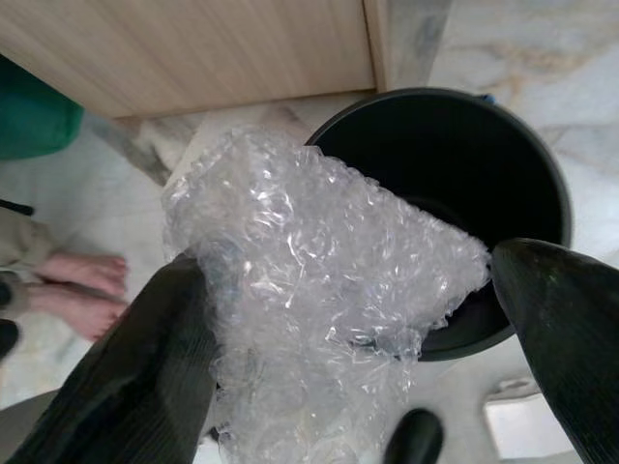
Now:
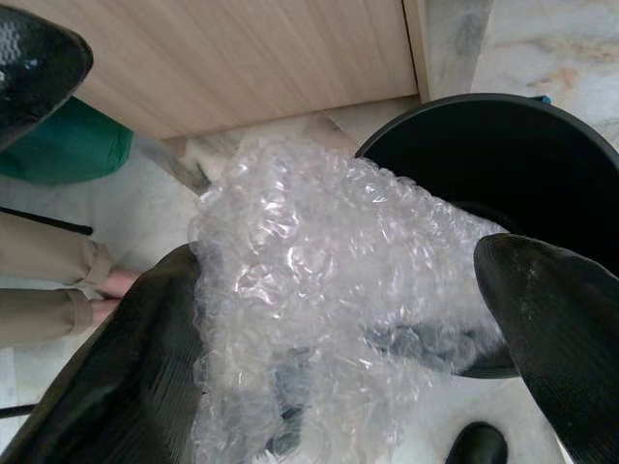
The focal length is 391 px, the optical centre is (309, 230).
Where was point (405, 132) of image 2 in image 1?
[359, 123]
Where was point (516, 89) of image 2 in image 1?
[468, 90]
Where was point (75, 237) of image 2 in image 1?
[13, 216]
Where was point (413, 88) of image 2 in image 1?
[371, 82]
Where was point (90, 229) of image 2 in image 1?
[30, 209]
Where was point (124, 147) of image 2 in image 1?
[73, 124]
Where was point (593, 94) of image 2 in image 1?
[536, 101]
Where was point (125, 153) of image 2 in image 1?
[74, 130]
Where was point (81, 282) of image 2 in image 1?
[17, 264]
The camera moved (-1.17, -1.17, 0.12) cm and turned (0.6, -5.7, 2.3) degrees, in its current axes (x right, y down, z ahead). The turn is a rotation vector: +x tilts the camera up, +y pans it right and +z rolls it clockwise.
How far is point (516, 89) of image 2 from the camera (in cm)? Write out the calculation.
Match in image 1: (468, 90)
Lens distortion: small
Without the rotation = (468, 90) rotated by (-0.6, 5.7, -2.3) degrees = (509, 81)
Shift in y = 81 - 89 = -8 px, too small to triangulate
Estimated depth ≈ 66.9 cm
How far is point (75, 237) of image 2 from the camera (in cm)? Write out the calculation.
Match in image 1: (13, 216)
Lens distortion: small
Without the rotation = (13, 216) rotated by (-0.6, 5.7, -2.3) degrees = (70, 231)
Shift in y = 231 - 237 = -6 px, too small to triangulate
Estimated depth ≈ 71.5 cm
